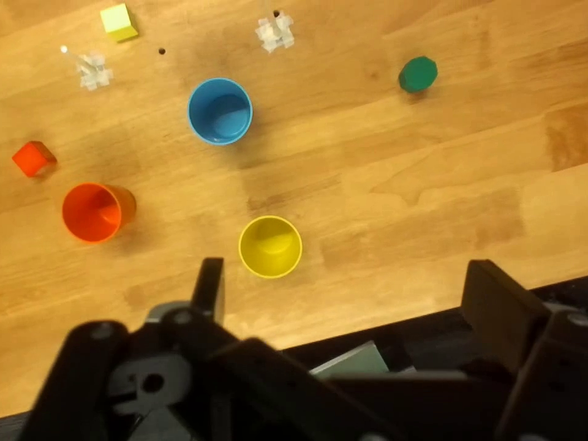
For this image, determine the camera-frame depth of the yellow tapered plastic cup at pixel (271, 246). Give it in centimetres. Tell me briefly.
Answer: Estimated at 63.2 centimeters.
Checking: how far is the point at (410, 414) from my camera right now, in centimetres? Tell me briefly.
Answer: Close to 8.7 centimeters.
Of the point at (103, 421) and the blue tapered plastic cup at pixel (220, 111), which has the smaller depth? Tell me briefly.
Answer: The point at (103, 421) is nearer.
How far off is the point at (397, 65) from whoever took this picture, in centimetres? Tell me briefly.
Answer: Roughly 59.9 centimeters from the viewpoint.
